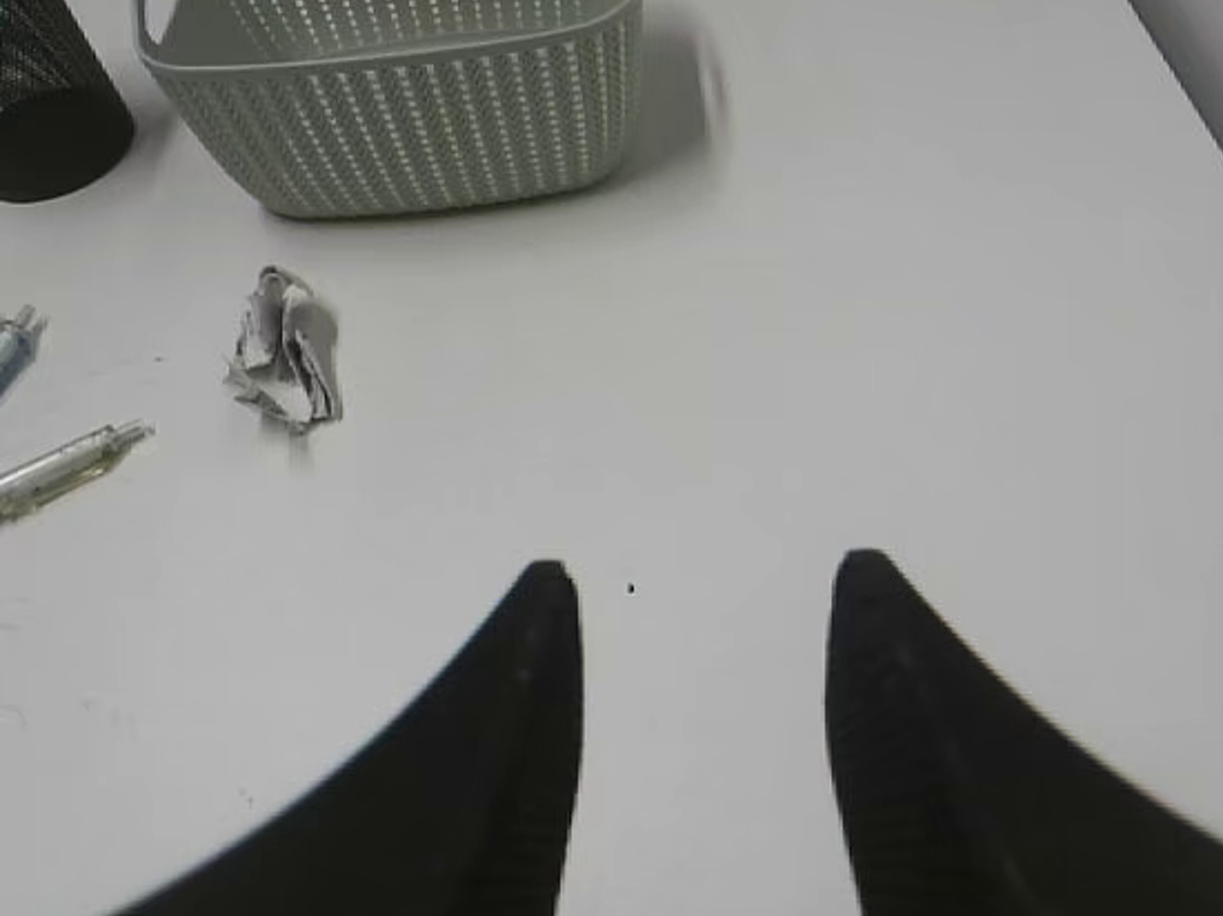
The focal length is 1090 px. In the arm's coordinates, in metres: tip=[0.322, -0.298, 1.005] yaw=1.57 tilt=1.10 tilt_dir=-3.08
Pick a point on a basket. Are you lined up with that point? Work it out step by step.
Basket: at (363, 67)
Spot straight below the gripper: below the image
Error right in the image: about -0.138 m
Error up in the image: about 0.310 m
Image right, in the arm's axes = (cos(yaw), sin(yaw)) = (cos(1.57), sin(1.57)) = (0.001, 1.000)
Image up, in the arm's axes = (-sin(yaw), cos(yaw)) = (-1.000, 0.001)
Move = error right * image right + error up * image up = -0.138 * (0.001, 1.000) + 0.310 * (-1.000, 0.001) = (-0.310, -0.138) m
New position = tip + move = (0.322, -0.298) + (-0.310, -0.138) = (0.012, -0.436) m
Length of the move = sqrt((-0.310)^2 + (-0.138)^2) = 0.339 m
Lined up (within 0.02 m)? 0.339 >= 0.02, so no
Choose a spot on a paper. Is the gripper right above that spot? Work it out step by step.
Paper: at (283, 365)
Spot straight below the gripper: below the image
Error right in the image: about -0.186 m
Error up in the image: about 0.235 m
Image right, in the arm's axes = (cos(yaw), sin(yaw)) = (cos(1.57), sin(1.57)) = (0.001, 1.000)
Image up, in the arm's axes = (-sin(yaw), cos(yaw)) = (-1.000, 0.001)
Move = error right * image right + error up * image up = -0.186 * (0.001, 1.000) + 0.235 * (-1.000, 0.001) = (-0.235, -0.186) m
New position = tip + move = (0.322, -0.298) + (-0.235, -0.186) = (0.087, -0.484) m
Length of the move = sqrt((-0.235)^2 + (-0.186)^2) = 0.300 m
Lined up (within 0.02 m)? 0.300 >= 0.02, so no
